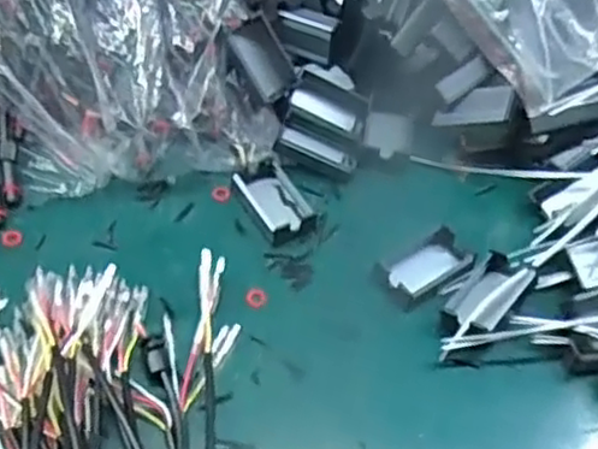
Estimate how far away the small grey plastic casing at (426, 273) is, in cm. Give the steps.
Edge pixels: (394, 301), (471, 254)
True size: about 5.1 cm
Size in pixels = sqrt((471 - 394)^2 + (301 - 254)^2) = 90 px
Focal length: about 820 px
Depth = focal length * true size / size in pixels = 820 * 5.1 / 90 = 46.5 cm
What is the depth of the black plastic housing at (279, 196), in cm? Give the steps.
Edge pixels: (237, 172), (288, 241)
True size: about 5.1 cm
Size in pixels = sqrt((288 - 237)^2 + (241 - 172)^2) = 86 px
Depth = focal length * true size / size in pixels = 820 * 5.1 / 86 = 48.6 cm
